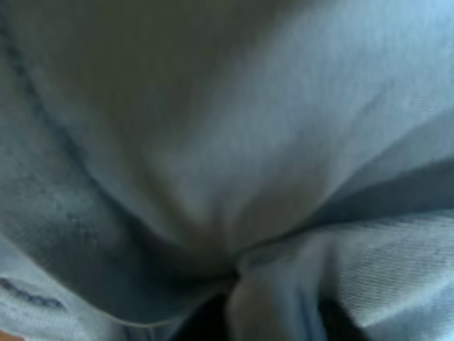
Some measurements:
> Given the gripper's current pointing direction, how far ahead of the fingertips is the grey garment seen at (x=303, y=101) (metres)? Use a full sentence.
The forward distance from the fingertips along the approach axis to the grey garment seen at (x=303, y=101) is 0.010 metres.
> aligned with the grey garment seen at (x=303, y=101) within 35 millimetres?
nope
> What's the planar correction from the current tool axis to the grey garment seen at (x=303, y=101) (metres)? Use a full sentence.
To line the gripper up with the grey garment seen at (x=303, y=101) in its own frame, it should move 0.006 metres right and 0.045 metres up.
